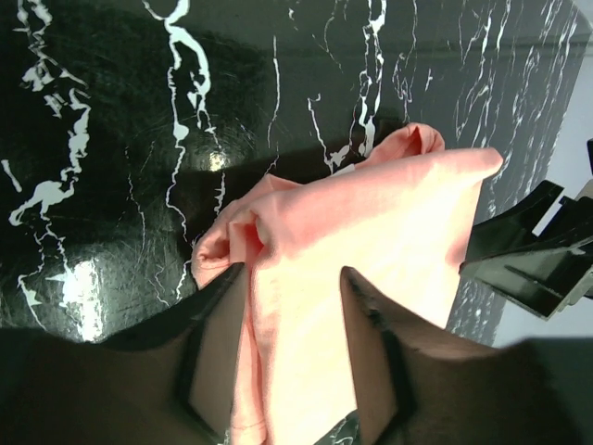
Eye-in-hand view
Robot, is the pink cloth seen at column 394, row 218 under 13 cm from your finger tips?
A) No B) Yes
B) Yes
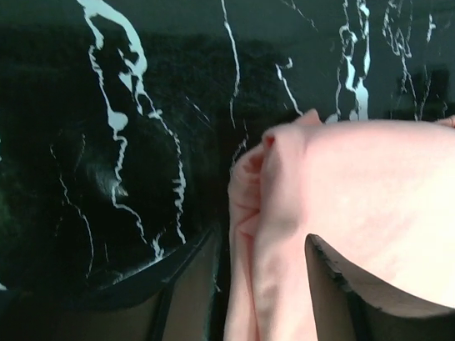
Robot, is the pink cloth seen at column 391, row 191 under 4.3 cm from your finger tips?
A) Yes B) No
B) No
